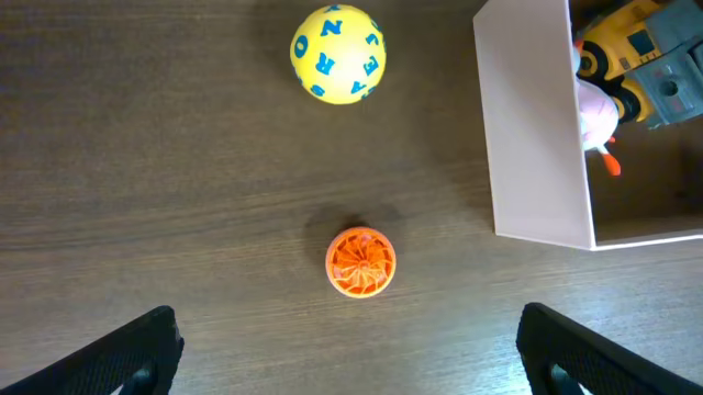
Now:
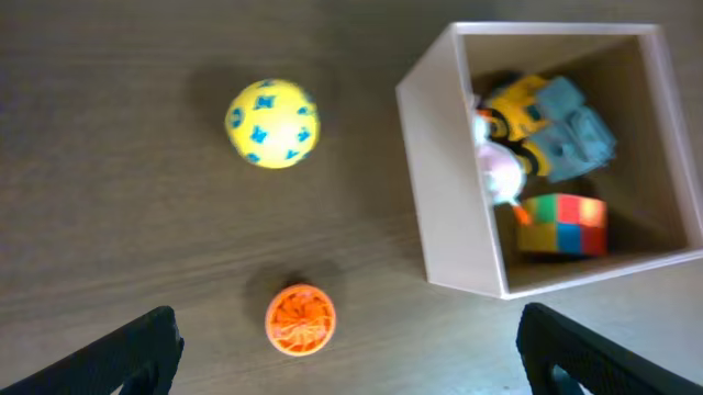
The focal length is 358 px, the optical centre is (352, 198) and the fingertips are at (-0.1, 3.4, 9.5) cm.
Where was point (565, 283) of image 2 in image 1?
[667, 239]
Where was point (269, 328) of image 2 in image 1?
[329, 268]
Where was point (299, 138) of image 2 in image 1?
[366, 69]
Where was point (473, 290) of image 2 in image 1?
[553, 242]
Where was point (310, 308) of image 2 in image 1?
[370, 251]
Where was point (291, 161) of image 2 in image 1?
[357, 96]
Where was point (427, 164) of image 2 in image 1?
[504, 106]
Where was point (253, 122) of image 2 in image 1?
[319, 49]
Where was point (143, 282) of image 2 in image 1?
[207, 216]
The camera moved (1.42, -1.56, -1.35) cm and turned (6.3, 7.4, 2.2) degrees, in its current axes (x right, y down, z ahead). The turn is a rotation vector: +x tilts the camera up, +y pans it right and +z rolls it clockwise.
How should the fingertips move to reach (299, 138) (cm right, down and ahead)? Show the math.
Match in image 1: (366, 69)
Lens distortion: small
Without the rotation = (366, 69) rotated by (-6.3, -7.4, -2.2) degrees = (316, 112)
Shift in y = 112 - 138 = -26 px
Pixels from centre = 112 - 198 = -86 px
Depth = (focal length · move down - pixels from centre · move ahead) / shift = (358 · (-1.56) - (-86) · (-1.35)) / (-26) = (-558.48 - 116.1) / (-26) = -674.58 / (-26) = 25.9 cm
Right of the camera = (x - centre x) · depth / focal length = (299 - 352) · 25.9 / 358 = -3.8 cm
Down from the camera = (y - centre y) · depth / focal length = (138 - 198) · 25.9 / 358 = -4.3 cm
Offset = (right, down, depth) - fingertips = (-3.8, -4.3, 25.9) - (-0.1, 3.4, 9.5) = (-3.7, -7.7, 16.4) cm
Between the fingers? no
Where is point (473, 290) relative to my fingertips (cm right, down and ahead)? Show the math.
Match in image 1: (553, 242)
Lens distortion: small
Without the rotation = (553, 242) rotated by (-6.3, -7.4, -2.2) degrees = (501, 272)
Shift in x = 501 - 473 = 28 px
Pixels from centre = 501 - 352 = 149 px
Depth = (focal length · move right - pixels from centre · move ahead) / shift = (358 · 1.42 - 149 · (-1.35)) / 28 = (508.36 - (-201.15)) / 28 = 709.51 / 28 = 25.3 cm
Right of the camera = (x - centre x) · depth / focal length = (473 - 352) · 25.3 / 358 = 8.6 cm
Down from the camera = (y - centre y) · depth / focal length = (290 - 198) · 25.3 / 358 = 6.5 cm
Offset = (right, down, depth) - fingertips = (8.6, 6.5, 25.3) - (-0.1, 3.4, 9.5) = (8.7, 3.1, 15.8) cm
Between the fingers? no
